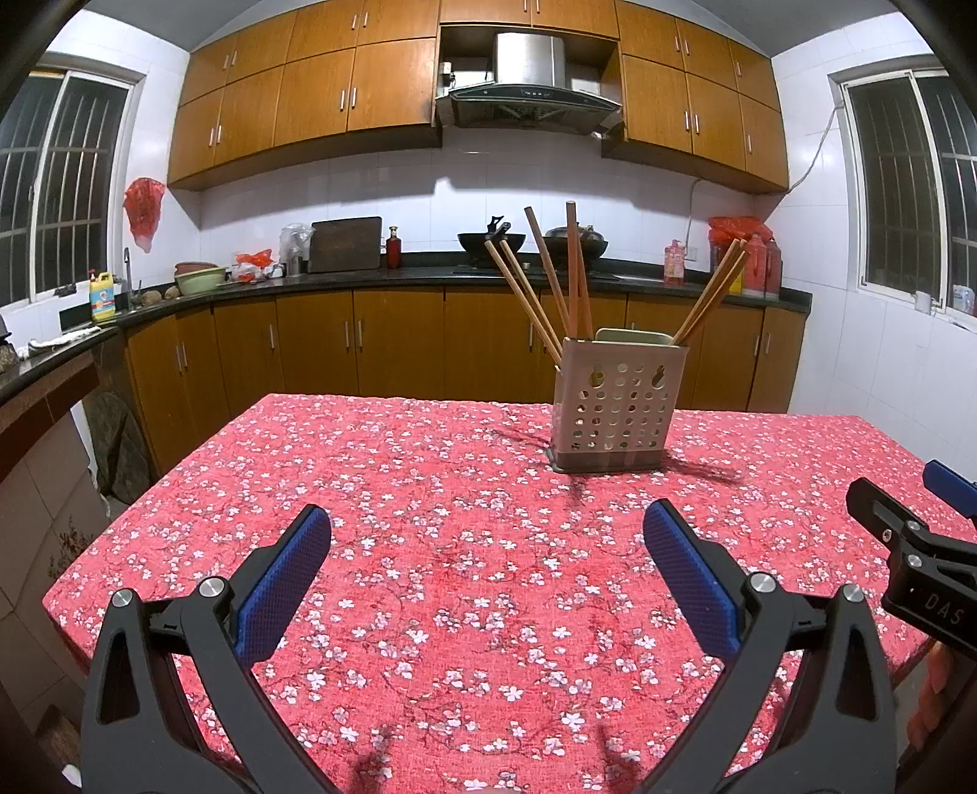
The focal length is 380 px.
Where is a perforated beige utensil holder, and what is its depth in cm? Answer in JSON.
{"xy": [618, 384], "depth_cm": 36.1}
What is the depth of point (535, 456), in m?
0.43
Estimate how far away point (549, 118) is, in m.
1.51
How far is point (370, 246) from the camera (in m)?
1.87
